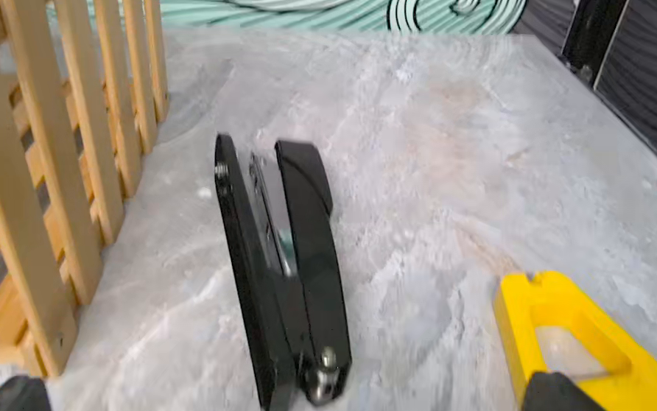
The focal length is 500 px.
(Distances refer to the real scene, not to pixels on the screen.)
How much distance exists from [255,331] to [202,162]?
0.418ft

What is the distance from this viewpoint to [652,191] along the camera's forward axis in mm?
343

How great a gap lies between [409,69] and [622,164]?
0.553 ft

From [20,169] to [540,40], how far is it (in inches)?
19.33

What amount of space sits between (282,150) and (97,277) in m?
0.118

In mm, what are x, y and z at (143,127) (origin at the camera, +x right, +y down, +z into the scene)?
(-118, -47, 303)

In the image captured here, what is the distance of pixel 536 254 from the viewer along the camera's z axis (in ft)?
0.954

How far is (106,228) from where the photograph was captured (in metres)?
0.250

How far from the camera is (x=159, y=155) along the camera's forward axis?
12.38 inches

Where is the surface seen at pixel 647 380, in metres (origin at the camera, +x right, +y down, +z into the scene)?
(0.125, 0.062, 0.227)

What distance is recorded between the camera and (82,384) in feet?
0.678

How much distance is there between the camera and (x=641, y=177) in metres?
0.352

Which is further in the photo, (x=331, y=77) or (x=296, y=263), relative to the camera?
(x=331, y=77)

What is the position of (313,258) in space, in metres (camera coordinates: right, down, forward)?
(-0.008, 0.021, 0.233)

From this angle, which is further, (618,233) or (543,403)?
(618,233)

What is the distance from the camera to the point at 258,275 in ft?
0.751

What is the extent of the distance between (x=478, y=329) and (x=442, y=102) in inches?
7.75

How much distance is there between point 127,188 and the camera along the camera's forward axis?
0.279 metres

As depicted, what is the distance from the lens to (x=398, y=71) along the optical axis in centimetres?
43.1

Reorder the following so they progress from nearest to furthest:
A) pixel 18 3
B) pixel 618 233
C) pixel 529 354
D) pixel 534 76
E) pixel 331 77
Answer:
pixel 18 3, pixel 529 354, pixel 618 233, pixel 331 77, pixel 534 76

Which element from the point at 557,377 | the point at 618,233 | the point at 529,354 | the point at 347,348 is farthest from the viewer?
the point at 618,233

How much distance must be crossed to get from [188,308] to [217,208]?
0.065 metres
